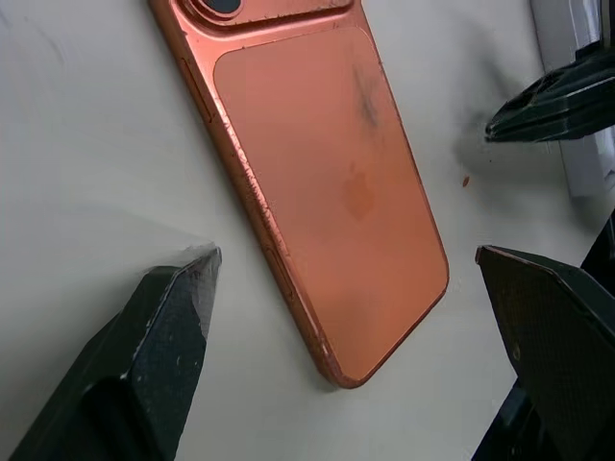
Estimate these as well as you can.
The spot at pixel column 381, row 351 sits 13 cm from the camera.
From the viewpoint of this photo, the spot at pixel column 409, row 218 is 14 cm away.
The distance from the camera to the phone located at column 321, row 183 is 12 cm.
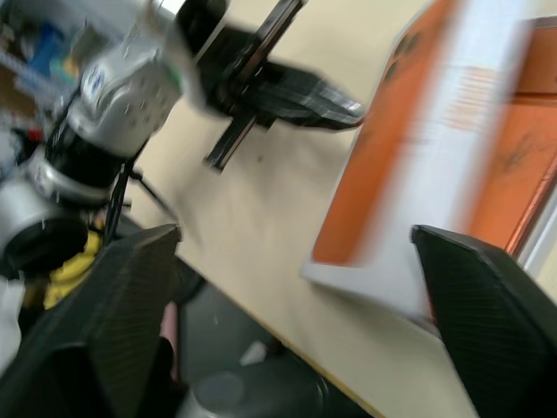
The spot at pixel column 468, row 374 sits 7 cm from the camera.
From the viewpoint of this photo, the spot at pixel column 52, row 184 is 26 cm away.
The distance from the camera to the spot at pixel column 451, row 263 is 8 cm.
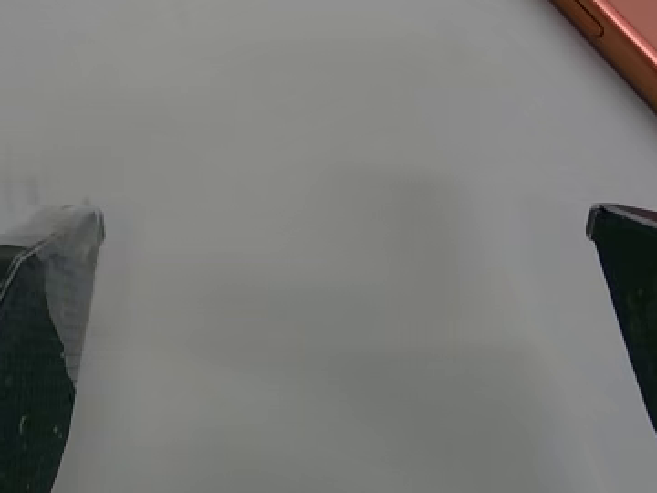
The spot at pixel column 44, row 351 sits 8 cm from the camera.
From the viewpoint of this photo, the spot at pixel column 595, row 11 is 16 cm away.
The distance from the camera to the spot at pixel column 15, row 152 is 13 cm.
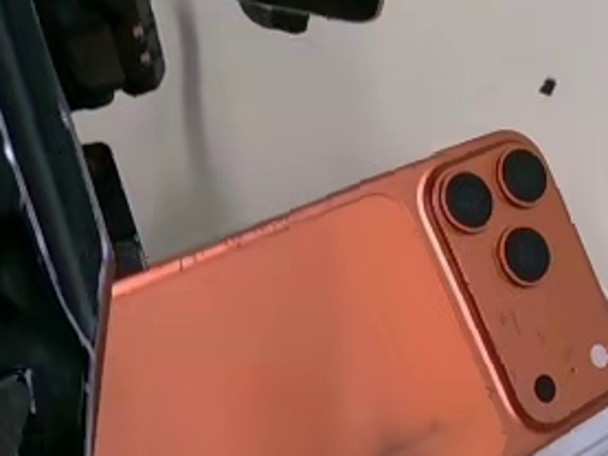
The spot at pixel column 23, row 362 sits 10 cm from the camera.
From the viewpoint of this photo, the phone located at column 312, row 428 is 17 cm away.
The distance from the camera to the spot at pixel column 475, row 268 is 20 cm.
